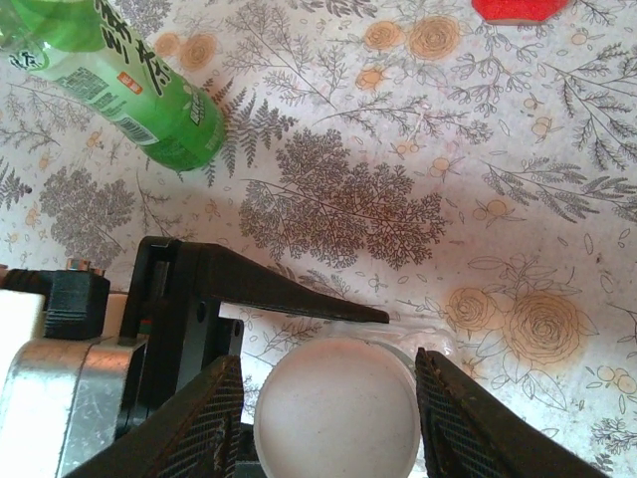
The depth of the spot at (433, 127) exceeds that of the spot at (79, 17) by 8.0 centimeters.
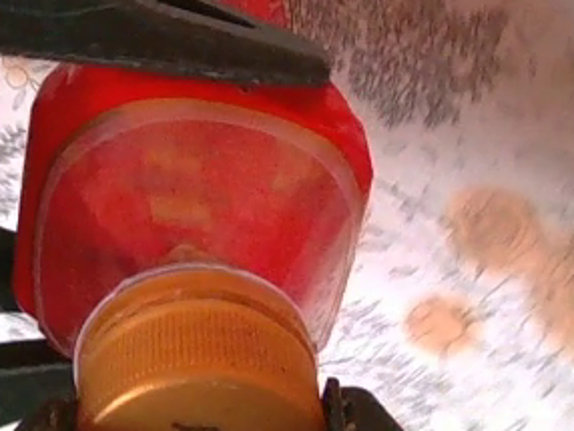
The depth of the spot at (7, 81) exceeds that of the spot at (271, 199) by 17.9 centimeters.
